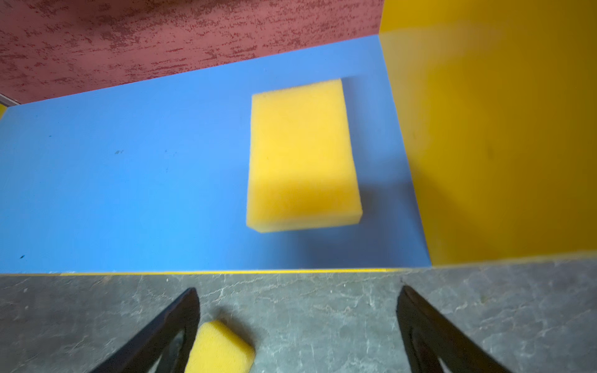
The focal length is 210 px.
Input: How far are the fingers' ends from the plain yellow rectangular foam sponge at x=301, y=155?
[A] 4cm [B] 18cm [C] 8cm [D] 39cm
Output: [C] 8cm
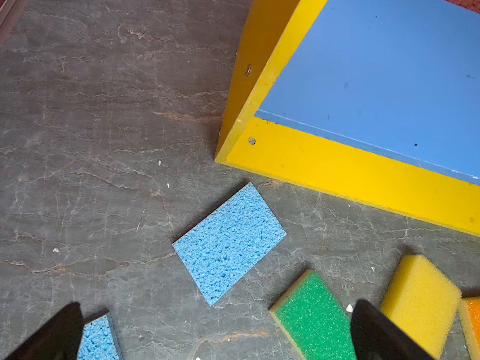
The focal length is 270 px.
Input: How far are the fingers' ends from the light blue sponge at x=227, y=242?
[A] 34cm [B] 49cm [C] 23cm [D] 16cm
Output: [C] 23cm
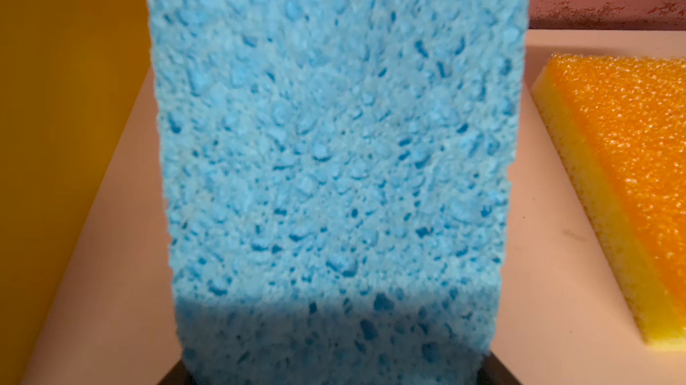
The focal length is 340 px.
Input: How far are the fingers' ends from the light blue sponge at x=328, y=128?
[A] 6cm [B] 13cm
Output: [A] 6cm
